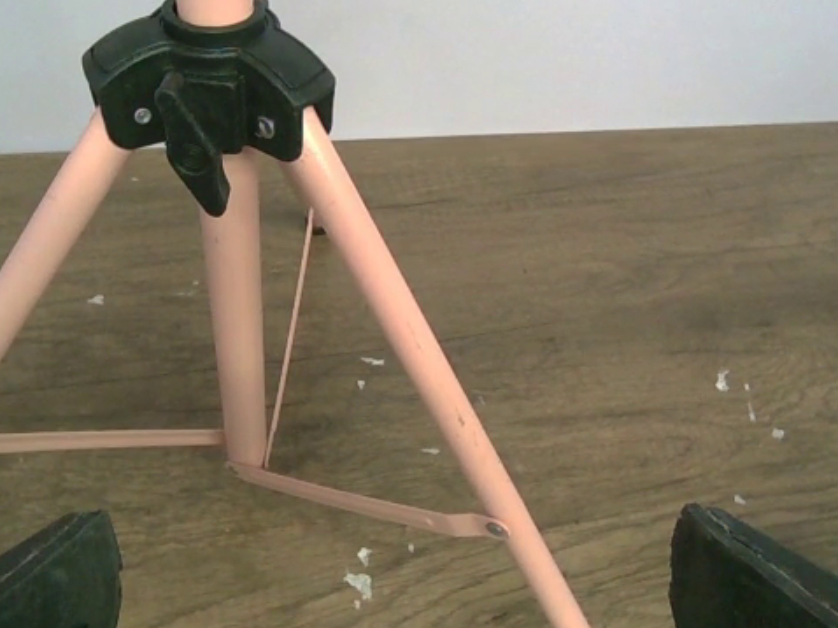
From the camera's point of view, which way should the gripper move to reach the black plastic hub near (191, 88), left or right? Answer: Left.
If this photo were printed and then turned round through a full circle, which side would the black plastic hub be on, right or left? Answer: Left.
